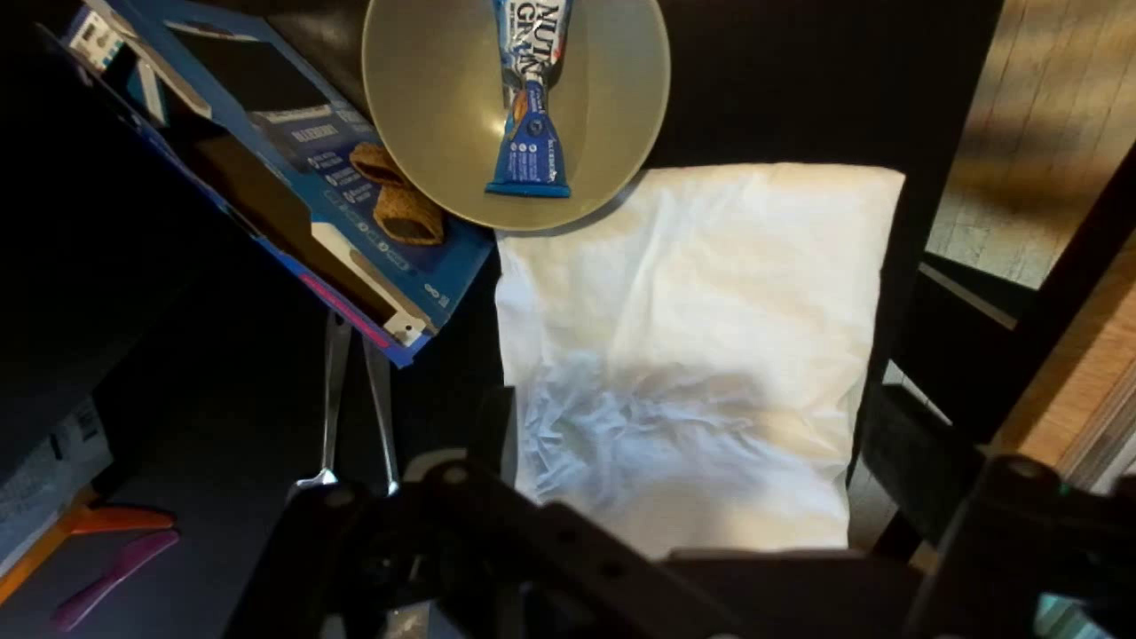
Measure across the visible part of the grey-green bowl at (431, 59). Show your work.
Physical span ≈ 16.2 cm
Opposite edges: (372, 114), (663, 114)
Apparent span = 663 - 372 = 291 px
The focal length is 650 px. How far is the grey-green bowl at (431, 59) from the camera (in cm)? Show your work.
Distance from the camera = focal length × physical span / apparent span = 650 × 16.2 / 291 = 36.2 cm
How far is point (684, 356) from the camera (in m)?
0.450
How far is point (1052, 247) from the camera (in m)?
1.140
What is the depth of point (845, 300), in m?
0.423
